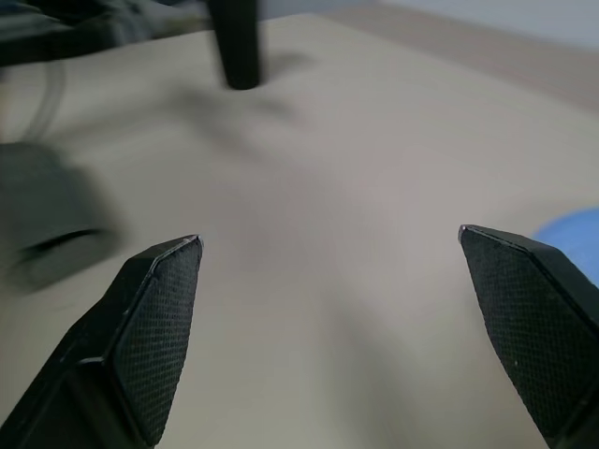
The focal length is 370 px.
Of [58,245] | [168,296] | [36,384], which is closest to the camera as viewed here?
[36,384]

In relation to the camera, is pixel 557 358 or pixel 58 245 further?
pixel 58 245

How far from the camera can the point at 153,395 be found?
0.218 ft

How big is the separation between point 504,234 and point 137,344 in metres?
0.080

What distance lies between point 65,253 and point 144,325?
8.99 inches

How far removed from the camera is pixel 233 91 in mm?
503

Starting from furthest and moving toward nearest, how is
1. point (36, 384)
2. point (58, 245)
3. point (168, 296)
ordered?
point (58, 245), point (168, 296), point (36, 384)

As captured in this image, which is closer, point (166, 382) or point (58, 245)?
point (166, 382)

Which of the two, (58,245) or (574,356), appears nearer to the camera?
(574,356)

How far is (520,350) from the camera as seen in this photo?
0.074m

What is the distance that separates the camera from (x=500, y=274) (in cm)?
8.2

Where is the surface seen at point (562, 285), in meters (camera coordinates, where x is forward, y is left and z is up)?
(0.064, -0.046, -0.011)

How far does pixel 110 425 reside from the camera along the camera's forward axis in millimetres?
59

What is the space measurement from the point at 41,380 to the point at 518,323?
3.38 inches

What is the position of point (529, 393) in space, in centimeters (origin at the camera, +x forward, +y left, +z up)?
(7.2, -4.5, -3.3)

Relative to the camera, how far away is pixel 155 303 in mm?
70

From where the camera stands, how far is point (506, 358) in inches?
3.14

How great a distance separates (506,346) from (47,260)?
26.9 cm

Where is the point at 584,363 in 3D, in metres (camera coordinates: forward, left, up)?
(0.059, -0.046, -0.022)

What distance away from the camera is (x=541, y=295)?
0.222ft

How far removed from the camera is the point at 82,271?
10.36 inches
